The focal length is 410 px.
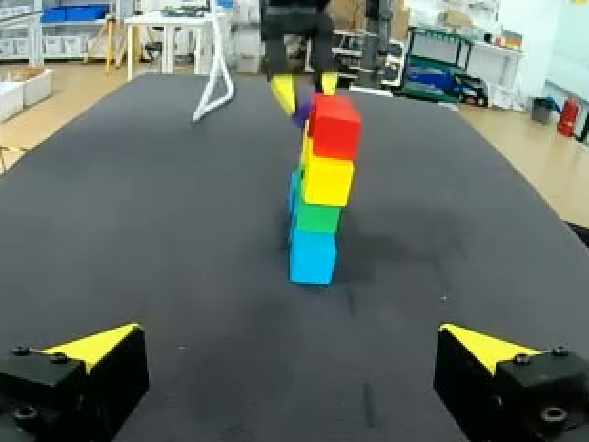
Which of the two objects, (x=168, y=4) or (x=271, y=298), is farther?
(x=168, y=4)

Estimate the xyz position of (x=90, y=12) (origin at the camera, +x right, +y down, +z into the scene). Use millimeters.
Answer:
(-2291, -2262, 3613)

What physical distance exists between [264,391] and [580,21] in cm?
541.6

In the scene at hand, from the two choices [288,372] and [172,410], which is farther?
[288,372]

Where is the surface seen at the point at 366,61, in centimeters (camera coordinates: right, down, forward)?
(50.0, -109.7, 260.3)

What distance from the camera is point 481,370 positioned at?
0.08 m

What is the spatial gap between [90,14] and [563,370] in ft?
15.85

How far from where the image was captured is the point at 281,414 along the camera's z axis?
0.668ft

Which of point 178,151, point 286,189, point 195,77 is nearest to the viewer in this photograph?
point 286,189

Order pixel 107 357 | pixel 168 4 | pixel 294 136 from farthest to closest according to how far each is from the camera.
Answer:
pixel 168 4
pixel 294 136
pixel 107 357

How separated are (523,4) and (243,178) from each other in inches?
203.32

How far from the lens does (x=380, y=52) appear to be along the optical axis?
2.53 meters

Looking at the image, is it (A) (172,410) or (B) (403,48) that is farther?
(B) (403,48)

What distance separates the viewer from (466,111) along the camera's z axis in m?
3.84

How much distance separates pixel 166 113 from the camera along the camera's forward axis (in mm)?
580

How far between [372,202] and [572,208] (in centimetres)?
251.1

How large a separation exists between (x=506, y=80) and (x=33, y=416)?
5.34 m

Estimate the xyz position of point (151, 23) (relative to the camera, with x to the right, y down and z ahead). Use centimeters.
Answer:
(-83.5, -112.1, 201.8)

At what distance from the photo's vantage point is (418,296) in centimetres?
29.8

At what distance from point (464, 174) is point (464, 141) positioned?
144 millimetres

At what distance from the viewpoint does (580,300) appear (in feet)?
0.98

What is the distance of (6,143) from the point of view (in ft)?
6.88

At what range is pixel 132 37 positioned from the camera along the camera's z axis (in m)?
2.30
